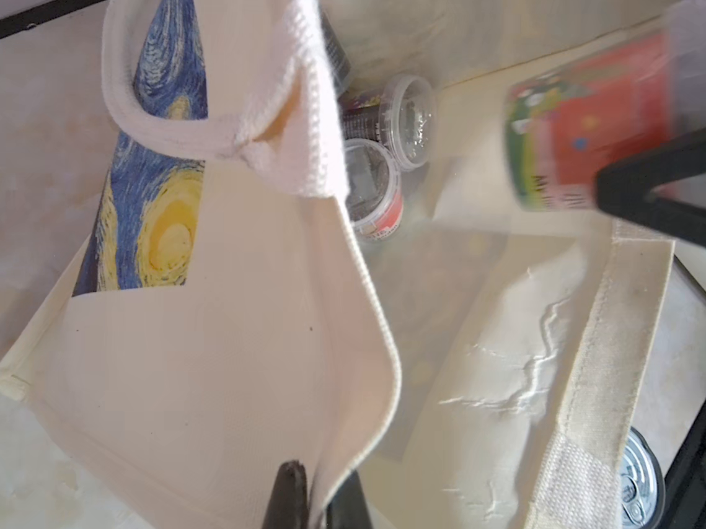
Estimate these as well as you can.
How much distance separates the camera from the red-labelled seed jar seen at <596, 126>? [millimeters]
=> Roughly 163 mm
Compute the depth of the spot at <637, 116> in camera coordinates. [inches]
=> Roughly 6.1 in
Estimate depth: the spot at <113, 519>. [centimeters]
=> Roughly 28.0 cm
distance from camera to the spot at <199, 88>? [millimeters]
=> Roughly 138 mm
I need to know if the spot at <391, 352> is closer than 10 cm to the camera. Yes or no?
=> Yes
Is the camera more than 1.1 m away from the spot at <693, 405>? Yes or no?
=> No
